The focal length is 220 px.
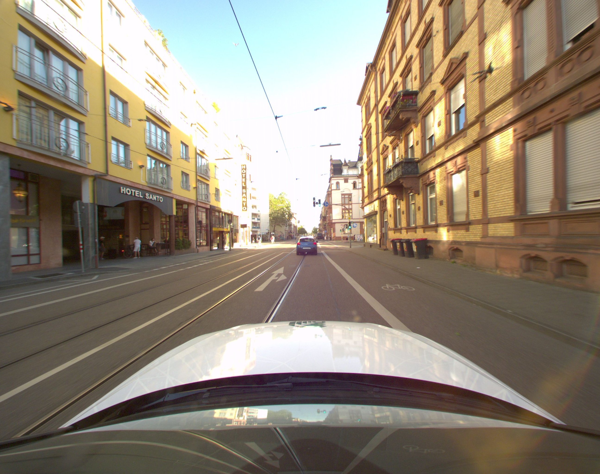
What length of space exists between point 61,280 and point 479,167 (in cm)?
1766

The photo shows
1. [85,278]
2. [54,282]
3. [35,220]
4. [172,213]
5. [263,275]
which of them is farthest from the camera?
[172,213]

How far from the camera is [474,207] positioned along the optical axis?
853 cm

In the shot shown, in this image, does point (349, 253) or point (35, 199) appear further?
point (349, 253)

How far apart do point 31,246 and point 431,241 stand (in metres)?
20.8

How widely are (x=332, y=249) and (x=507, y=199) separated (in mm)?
18631

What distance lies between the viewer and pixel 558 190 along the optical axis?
556 cm

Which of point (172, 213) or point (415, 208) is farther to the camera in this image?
point (172, 213)

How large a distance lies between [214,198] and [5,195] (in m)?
18.6

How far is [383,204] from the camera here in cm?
1975

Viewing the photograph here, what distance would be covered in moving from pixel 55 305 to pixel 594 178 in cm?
1288

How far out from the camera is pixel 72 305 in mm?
5491

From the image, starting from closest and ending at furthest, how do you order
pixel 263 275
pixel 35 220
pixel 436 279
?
pixel 436 279 → pixel 263 275 → pixel 35 220

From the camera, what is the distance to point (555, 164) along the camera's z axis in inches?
220

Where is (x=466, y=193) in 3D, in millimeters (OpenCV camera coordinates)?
(6514, -1665, 9024)

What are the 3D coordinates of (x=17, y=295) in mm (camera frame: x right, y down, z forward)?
(-8989, 1860, 7046)

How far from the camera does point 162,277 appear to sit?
9.21m

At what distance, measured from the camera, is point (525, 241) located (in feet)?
20.7

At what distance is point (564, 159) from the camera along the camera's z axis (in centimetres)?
551

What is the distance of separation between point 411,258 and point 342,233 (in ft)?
157

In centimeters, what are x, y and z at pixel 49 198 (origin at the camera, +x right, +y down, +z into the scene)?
(-1428, -207, 1259)

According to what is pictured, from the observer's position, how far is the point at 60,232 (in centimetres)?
1307

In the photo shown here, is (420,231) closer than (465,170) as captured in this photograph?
No
